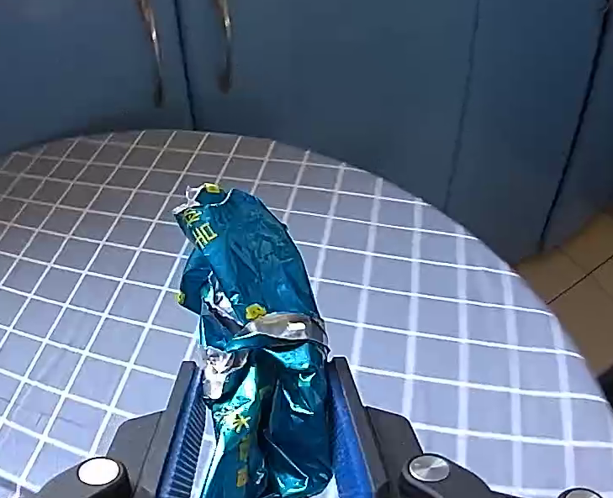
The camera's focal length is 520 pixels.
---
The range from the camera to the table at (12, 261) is 29 centimeters.
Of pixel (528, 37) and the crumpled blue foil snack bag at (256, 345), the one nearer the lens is the crumpled blue foil snack bag at (256, 345).
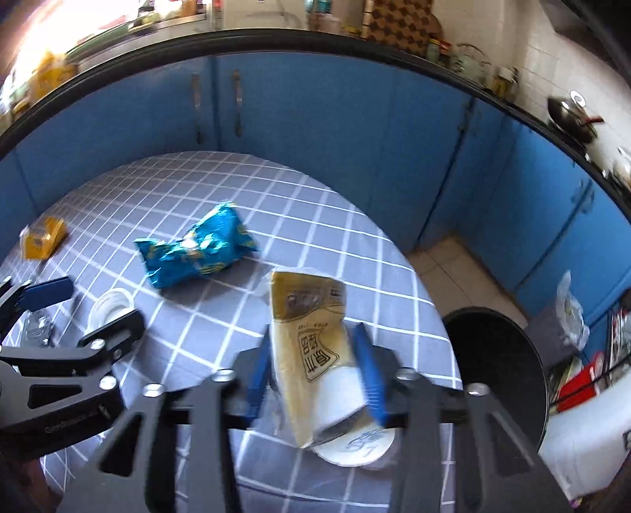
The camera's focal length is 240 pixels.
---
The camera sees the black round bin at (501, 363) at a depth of 25 centimeters.
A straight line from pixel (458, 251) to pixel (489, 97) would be 80 centimeters long.
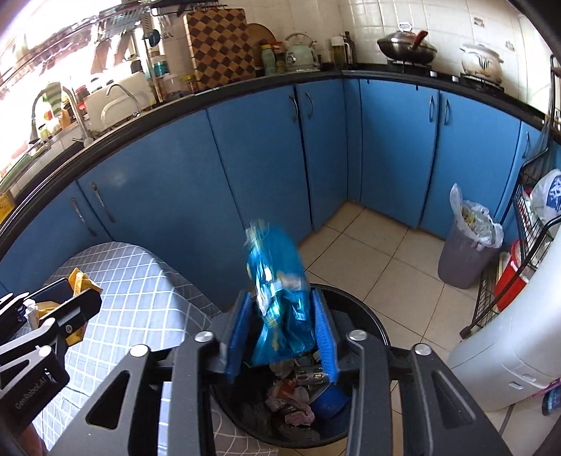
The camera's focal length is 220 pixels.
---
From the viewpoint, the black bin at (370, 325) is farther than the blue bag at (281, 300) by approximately 14 centimeters.
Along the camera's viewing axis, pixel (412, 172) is 87 centimeters out.
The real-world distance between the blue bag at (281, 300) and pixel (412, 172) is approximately 103 centimeters.
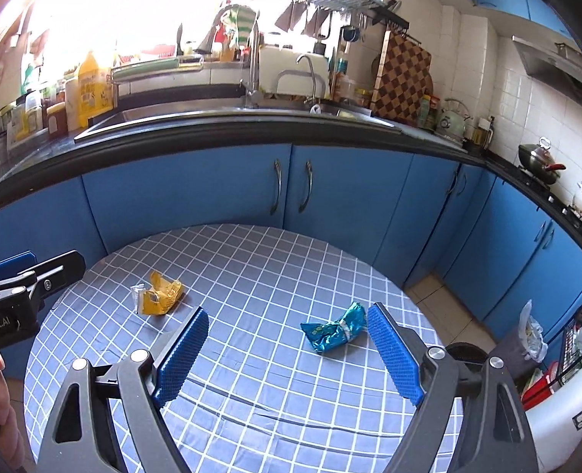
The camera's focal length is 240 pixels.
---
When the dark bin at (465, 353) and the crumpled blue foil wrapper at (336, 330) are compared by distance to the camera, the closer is the crumpled blue foil wrapper.
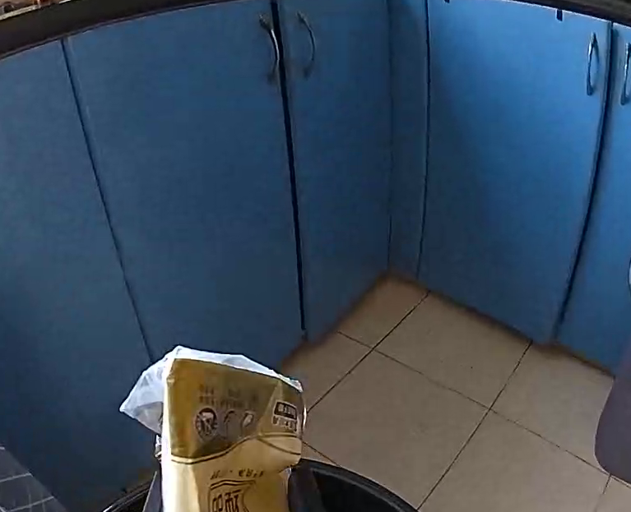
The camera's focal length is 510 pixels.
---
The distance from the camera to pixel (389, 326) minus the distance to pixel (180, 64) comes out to 56 centimeters.
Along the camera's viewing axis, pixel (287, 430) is 10 centimeters out.
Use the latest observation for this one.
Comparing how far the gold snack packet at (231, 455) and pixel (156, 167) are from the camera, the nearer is the gold snack packet at (231, 455).
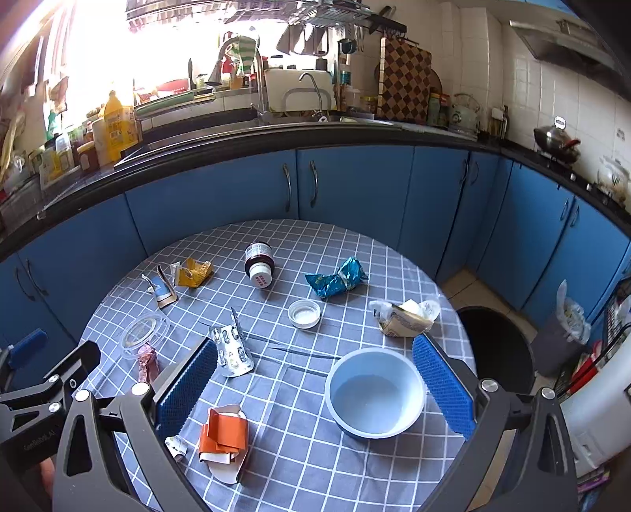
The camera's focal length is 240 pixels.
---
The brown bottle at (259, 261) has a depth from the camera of 34 centimeters.
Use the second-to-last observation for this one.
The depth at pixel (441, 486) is 82 centimeters.
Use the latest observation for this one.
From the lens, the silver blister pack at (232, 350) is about 26 centimeters away.
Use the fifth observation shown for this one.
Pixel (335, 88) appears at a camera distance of 91 centimeters.
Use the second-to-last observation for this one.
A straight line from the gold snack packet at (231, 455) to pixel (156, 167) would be 62 centimeters long.
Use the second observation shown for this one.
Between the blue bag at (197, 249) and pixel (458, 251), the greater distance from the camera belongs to pixel (458, 251).
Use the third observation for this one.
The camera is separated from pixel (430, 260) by 89 centimeters.
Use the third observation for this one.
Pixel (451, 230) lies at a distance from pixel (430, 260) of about 24 centimeters.
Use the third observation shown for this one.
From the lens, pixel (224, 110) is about 54 centimeters away.
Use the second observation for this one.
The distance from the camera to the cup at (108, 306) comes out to 12 centimeters.
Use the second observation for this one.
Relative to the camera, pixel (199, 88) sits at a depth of 25 centimeters.
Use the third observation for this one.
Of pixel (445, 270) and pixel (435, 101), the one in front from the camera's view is pixel (435, 101).
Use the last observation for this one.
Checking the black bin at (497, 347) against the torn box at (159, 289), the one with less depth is the torn box.
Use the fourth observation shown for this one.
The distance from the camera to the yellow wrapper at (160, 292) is 26 centimeters.
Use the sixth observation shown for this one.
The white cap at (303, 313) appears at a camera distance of 31 centimeters.
